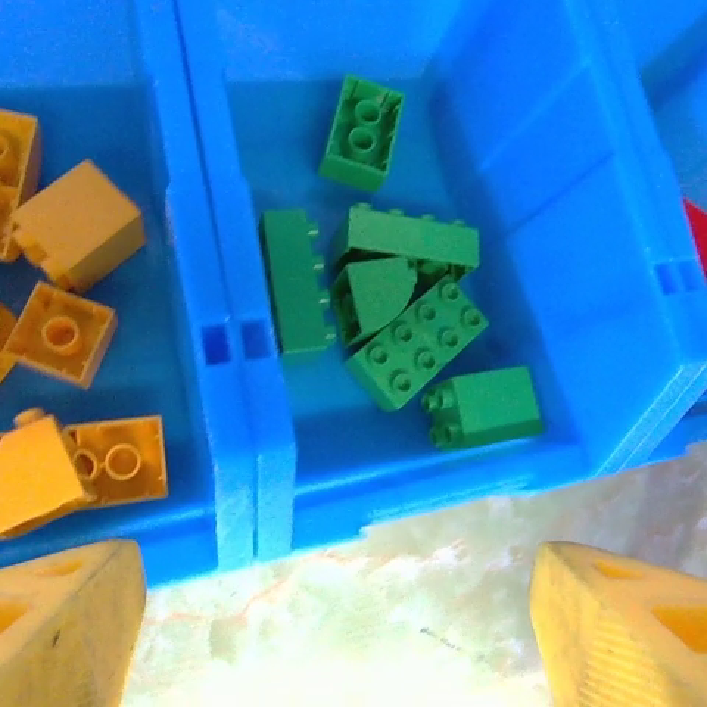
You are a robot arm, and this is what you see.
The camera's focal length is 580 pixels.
Based on the image, is the green lego block at pixel [361, 143] more than 0.02 metres across? Answer: yes
Left or right: which way does the green lego block at pixel [361, 143] travel to reach the blue tray at pixel [528, 136] in this shot? Answer: right
